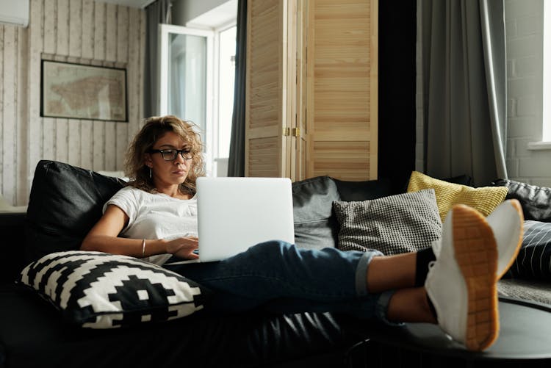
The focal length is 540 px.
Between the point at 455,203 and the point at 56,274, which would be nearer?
the point at 56,274

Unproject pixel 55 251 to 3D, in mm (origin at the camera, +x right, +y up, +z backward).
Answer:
(-727, -223, -1789)

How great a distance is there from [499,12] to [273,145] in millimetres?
1439

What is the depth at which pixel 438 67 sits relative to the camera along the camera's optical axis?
297cm

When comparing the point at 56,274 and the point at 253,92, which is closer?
the point at 56,274

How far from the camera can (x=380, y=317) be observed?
1184mm

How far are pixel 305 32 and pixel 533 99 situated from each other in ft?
4.45

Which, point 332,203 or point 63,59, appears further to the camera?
point 63,59

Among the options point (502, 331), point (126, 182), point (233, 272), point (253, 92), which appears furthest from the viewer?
point (253, 92)

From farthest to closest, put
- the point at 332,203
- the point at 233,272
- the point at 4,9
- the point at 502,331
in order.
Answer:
the point at 4,9 > the point at 332,203 > the point at 233,272 > the point at 502,331

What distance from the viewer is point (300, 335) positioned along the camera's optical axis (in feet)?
4.94

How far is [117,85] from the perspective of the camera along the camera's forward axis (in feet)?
19.9

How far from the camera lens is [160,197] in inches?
76.7

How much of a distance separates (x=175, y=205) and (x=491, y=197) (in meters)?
1.27

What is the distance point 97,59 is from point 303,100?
349 cm

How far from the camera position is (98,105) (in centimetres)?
595

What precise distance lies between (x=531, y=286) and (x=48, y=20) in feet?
17.9

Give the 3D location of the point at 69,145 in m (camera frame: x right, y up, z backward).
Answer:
(-2.22, 0.42, -5.82)

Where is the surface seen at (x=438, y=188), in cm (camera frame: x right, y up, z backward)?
(75, -2, -247)

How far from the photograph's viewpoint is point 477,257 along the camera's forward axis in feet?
3.21

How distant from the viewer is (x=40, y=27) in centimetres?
561

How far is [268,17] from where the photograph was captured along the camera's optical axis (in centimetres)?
338

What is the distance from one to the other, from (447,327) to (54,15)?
5.73 metres
